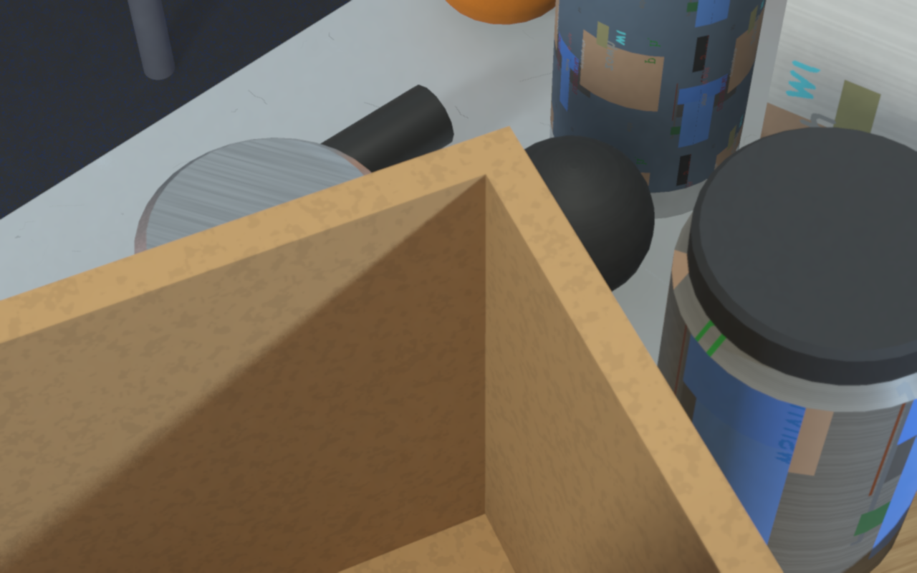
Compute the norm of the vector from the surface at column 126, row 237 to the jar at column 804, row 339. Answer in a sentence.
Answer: Between the surface at column 126, row 237 and the jar at column 804, row 339, the distance is 0.283 m.
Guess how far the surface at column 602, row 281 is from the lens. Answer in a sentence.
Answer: From the viewpoint of this photo, the surface at column 602, row 281 is 0.390 m away.
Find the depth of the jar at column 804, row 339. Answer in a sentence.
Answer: Looking through the camera, the jar at column 804, row 339 is about 0.424 m away.
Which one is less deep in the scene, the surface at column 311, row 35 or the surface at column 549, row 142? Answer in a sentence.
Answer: Out of the surface at column 311, row 35 and the surface at column 549, row 142, closest to the camera is the surface at column 549, row 142.
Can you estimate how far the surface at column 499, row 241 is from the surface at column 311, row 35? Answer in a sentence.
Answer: Measured in 3D, the distance from the surface at column 311, row 35 to the surface at column 499, row 241 is 0.280 m.
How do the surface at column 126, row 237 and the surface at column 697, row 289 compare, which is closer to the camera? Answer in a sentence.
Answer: In the depth comparison of the surface at column 126, row 237 and the surface at column 697, row 289, the closer one is the surface at column 697, row 289.
